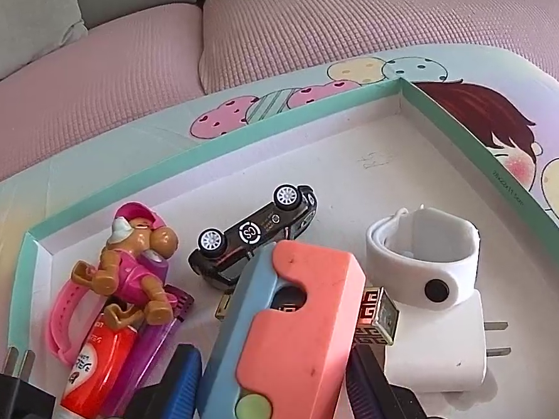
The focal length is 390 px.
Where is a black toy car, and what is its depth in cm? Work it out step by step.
Position in the image: (222, 255)
Endpoints: (197, 274), (310, 187)
Apparent size = √((310 − 197)² + (274 − 187)²) = 143 px
Actual size ≈ 7.0 cm
Depth = focal length × actual size / apparent size = 390 × 7.0 / 143 = 19.1 cm
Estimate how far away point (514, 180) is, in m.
0.169
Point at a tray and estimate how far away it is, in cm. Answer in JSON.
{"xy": [375, 150], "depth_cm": 23.9}
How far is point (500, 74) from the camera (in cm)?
26.7
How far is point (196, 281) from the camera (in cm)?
21.1
